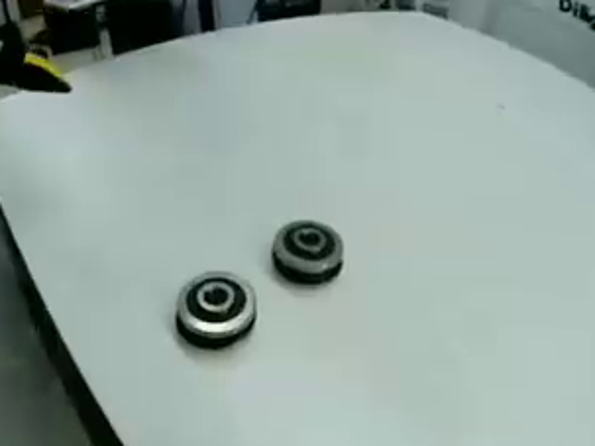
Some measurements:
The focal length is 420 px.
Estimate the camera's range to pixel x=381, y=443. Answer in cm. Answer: Estimated at 19.2 centimetres.
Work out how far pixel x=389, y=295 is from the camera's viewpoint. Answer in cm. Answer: Pixel x=389, y=295 sits about 28.5 centimetres away.
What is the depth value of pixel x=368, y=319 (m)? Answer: Around 0.265 metres.
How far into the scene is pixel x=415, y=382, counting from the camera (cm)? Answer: Its depth is about 22.5 centimetres.
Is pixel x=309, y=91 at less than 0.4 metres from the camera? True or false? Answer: False
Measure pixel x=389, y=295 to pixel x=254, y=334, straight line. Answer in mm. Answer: Roughly 101 millimetres in a straight line.
